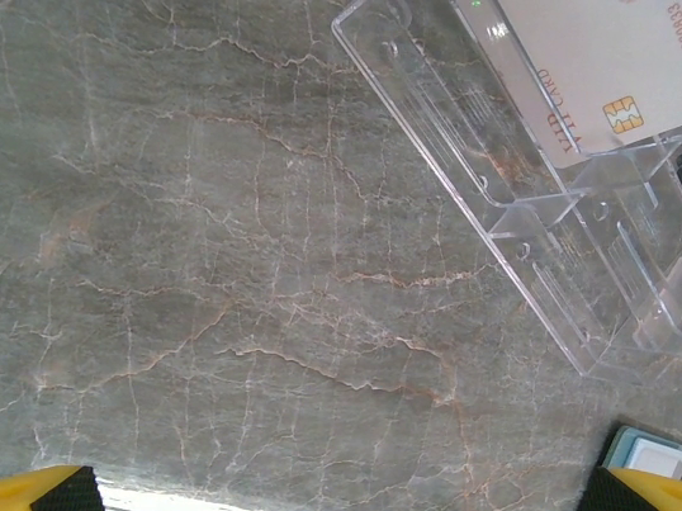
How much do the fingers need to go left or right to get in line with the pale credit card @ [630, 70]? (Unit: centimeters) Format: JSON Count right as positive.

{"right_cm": 8.5}

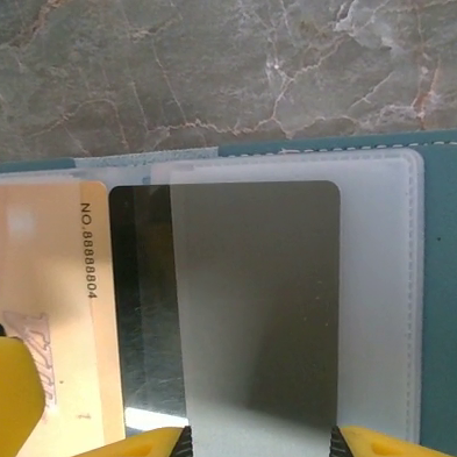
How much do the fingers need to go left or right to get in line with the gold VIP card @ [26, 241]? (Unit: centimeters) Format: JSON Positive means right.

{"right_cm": -6.3}

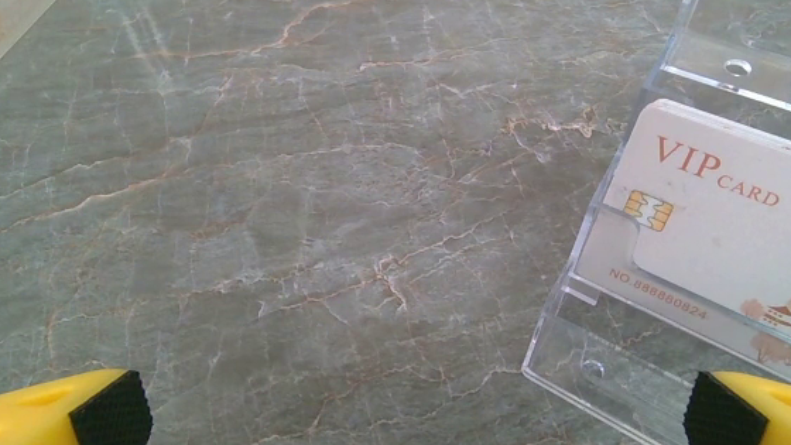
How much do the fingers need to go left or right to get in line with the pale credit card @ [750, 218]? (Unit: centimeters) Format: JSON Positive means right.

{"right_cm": 8.2}

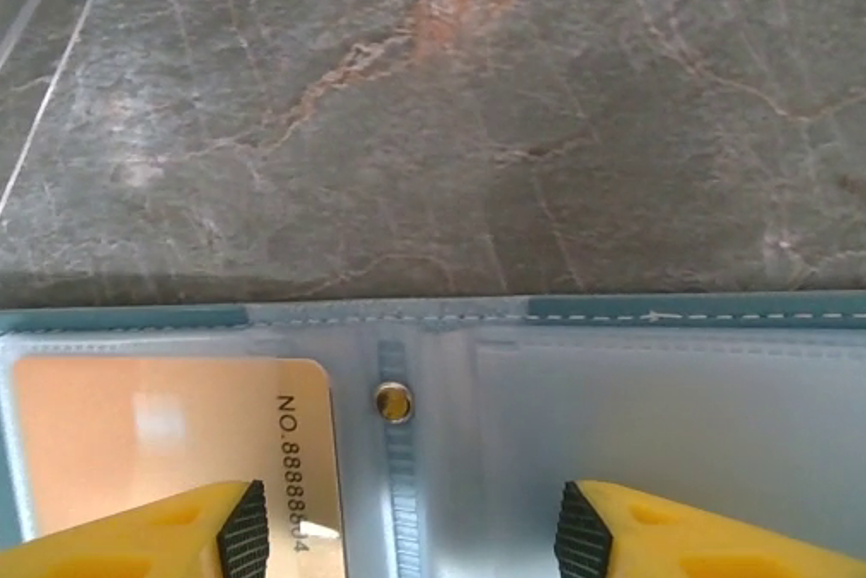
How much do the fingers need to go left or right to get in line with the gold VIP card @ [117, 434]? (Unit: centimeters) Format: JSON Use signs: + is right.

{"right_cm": -4.9}

